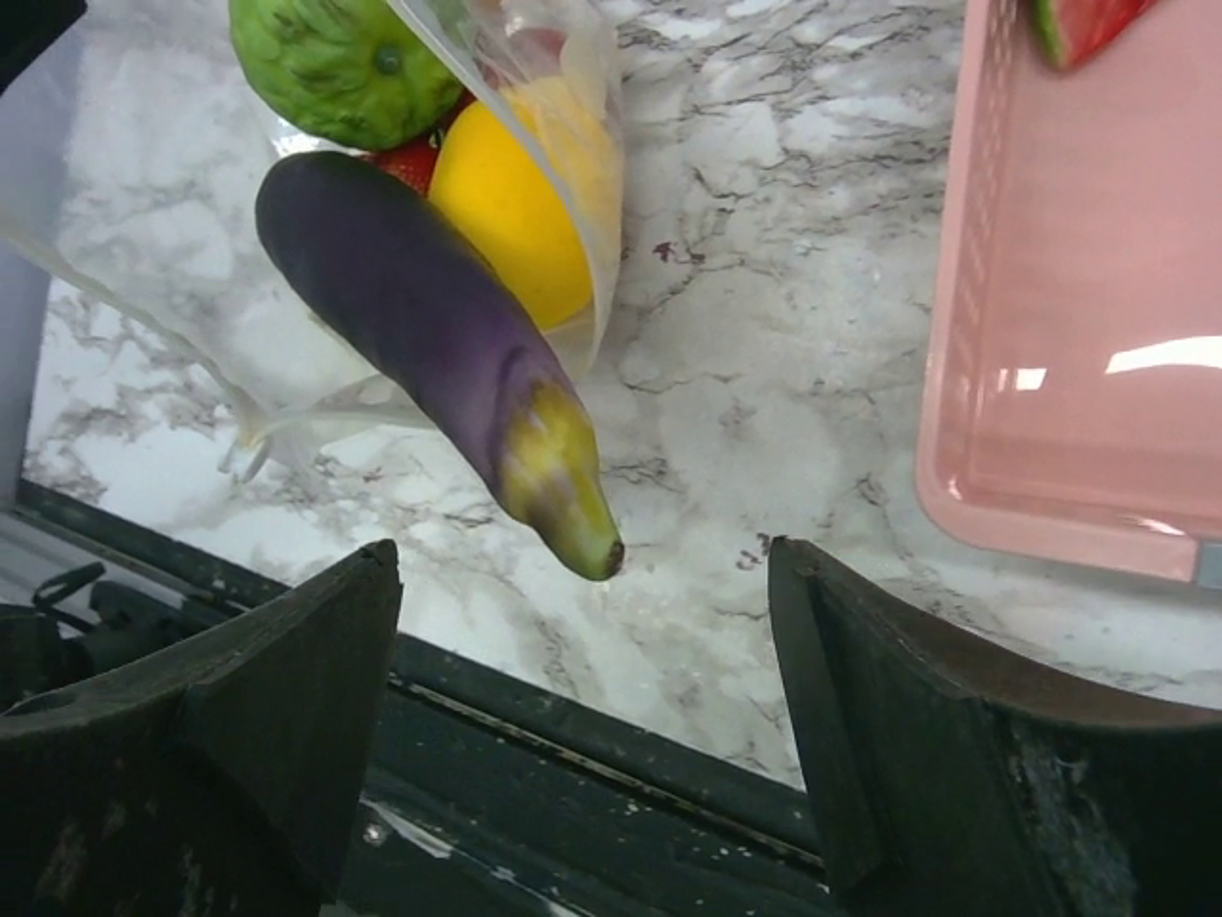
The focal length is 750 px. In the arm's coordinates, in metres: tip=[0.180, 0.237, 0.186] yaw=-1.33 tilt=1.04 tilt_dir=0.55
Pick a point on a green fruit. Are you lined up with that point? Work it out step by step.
Green fruit: at (340, 67)
Going straight down, the gripper lands at: (587, 562)
Error right in the image: about -0.097 m
Error up in the image: about 0.149 m
Image right, in the arm's axes = (cos(yaw), sin(yaw)) = (cos(-1.33), sin(-1.33)) = (0.238, -0.971)
Image up, in the arm's axes = (-sin(yaw), cos(yaw)) = (0.971, 0.238)
Move = error right * image right + error up * image up = -0.097 * (0.238, -0.971) + 0.149 * (0.971, 0.238) = (0.122, 0.130) m
New position = tip + move = (0.180, 0.237) + (0.122, 0.130) = (0.302, 0.367) m
Length of the move = sqrt(0.122^2 + 0.130^2) = 0.178 m
Lined up (within 0.02 m)? 0.178 >= 0.02, so no
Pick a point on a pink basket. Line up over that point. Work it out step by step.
Pink basket: at (1072, 444)
Going straight down, the gripper lands at: (587, 562)
Error right in the image: about 0.095 m
Error up in the image: about 0.033 m
Image right, in the arm's axes = (cos(yaw), sin(yaw)) = (cos(-1.33), sin(-1.33)) = (0.238, -0.971)
Image up, in the arm's axes = (-sin(yaw), cos(yaw)) = (0.971, 0.238)
Move = error right * image right + error up * image up = 0.095 * (0.238, -0.971) + 0.033 * (0.971, 0.238) = (0.055, -0.084) m
New position = tip + move = (0.180, 0.237) + (0.055, -0.084) = (0.235, 0.153) m
Length of the move = sqrt(0.055^2 + (-0.084)^2) = 0.100 m
Lined up already (within 0.02 m)? 0.100 >= 0.02, so no
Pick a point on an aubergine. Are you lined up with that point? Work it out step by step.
Aubergine: at (375, 258)
Going straight down, the gripper lands at: (587, 562)
Error right in the image: about -0.071 m
Error up in the image: about 0.080 m
Image right, in the arm's axes = (cos(yaw), sin(yaw)) = (cos(-1.33), sin(-1.33)) = (0.238, -0.971)
Image up, in the arm's axes = (-sin(yaw), cos(yaw)) = (0.971, 0.238)
Move = error right * image right + error up * image up = -0.071 * (0.238, -0.971) + 0.080 * (0.971, 0.238) = (0.061, 0.088) m
New position = tip + move = (0.180, 0.237) + (0.061, 0.088) = (0.241, 0.325) m
Length of the move = sqrt(0.061^2 + 0.088^2) = 0.107 m
Lined up (within 0.02 m)? 0.107 >= 0.02, so no
